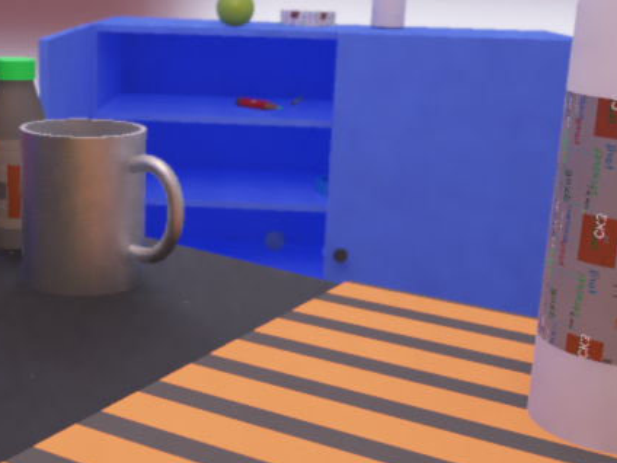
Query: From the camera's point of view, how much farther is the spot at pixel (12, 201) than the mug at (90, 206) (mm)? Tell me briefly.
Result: Roughly 99 millimetres.
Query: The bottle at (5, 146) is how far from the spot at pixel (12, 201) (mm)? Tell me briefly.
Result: Looks like 39 millimetres.
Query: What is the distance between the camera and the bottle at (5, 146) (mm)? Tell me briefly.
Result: 710 millimetres from the camera.
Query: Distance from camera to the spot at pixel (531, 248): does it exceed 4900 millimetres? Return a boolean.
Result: false
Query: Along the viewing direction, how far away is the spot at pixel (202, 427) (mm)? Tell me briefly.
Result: It's about 458 millimetres away.
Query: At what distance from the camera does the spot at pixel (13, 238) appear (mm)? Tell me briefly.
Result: Approximately 725 millimetres.
